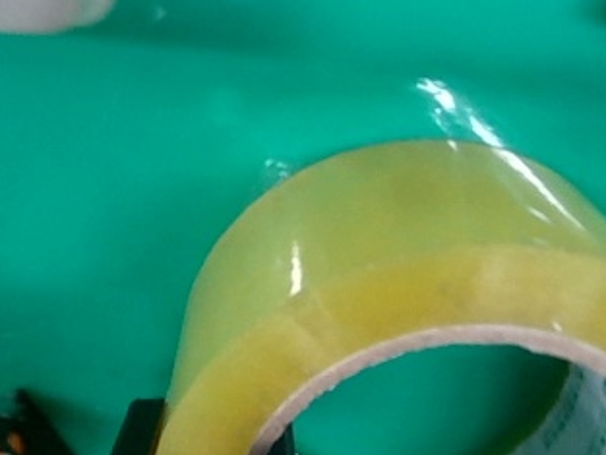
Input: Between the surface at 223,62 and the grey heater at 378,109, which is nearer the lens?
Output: Grey heater not visible
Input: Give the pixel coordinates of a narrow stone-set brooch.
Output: Can't see any narrow stone-set brooch
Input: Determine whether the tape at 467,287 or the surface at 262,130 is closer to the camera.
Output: The tape at 467,287
